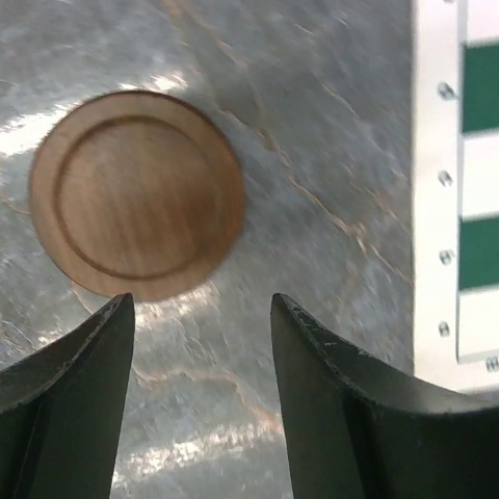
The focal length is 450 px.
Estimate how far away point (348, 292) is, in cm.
21.3
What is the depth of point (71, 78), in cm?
18.0
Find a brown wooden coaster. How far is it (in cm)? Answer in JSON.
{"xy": [137, 181], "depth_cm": 18.8}
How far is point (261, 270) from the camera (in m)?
0.207
